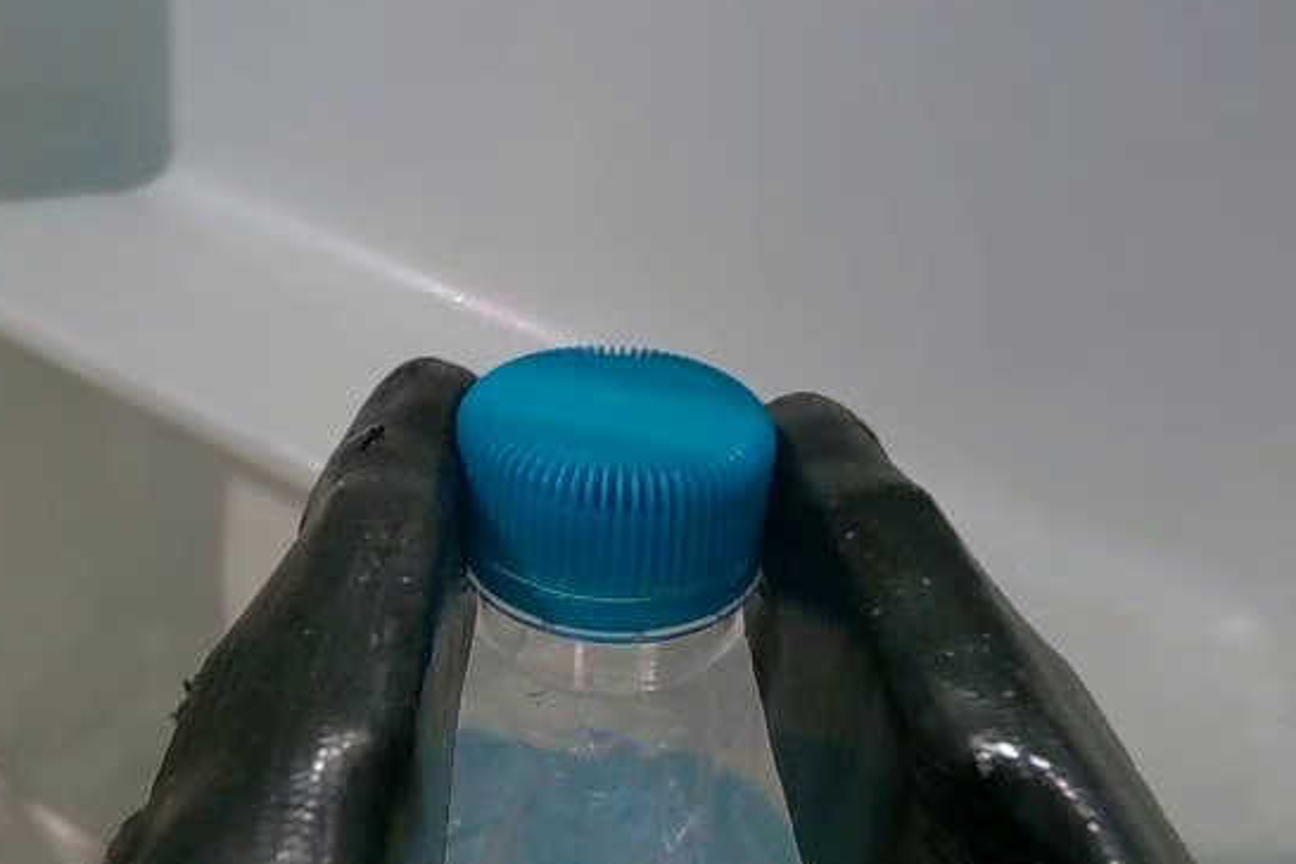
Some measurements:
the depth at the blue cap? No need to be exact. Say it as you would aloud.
eight centimetres
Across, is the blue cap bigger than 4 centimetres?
no
